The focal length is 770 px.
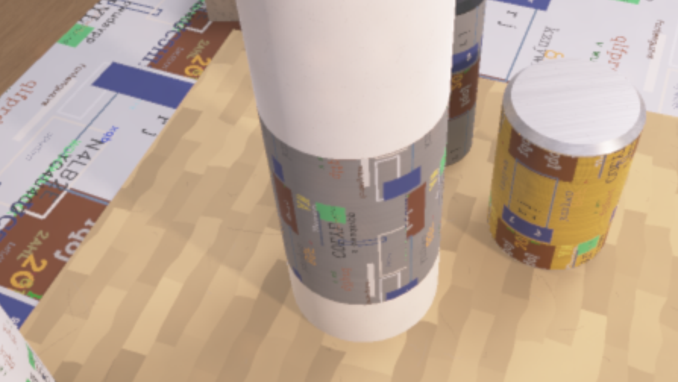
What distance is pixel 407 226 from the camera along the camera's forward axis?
36.7cm

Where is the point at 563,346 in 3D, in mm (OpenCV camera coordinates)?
(126, 87, 430)

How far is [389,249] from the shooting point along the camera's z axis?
1.227 feet

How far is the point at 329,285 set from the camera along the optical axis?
0.401 m

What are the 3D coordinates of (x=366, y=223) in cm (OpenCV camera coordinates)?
(1.3, 1.5, 35.5)

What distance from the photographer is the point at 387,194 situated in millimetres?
342

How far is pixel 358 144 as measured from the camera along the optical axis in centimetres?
31.4

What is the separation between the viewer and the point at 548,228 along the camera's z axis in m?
0.427

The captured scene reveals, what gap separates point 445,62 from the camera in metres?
0.312

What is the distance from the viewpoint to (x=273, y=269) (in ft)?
1.561

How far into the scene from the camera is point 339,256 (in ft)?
1.237
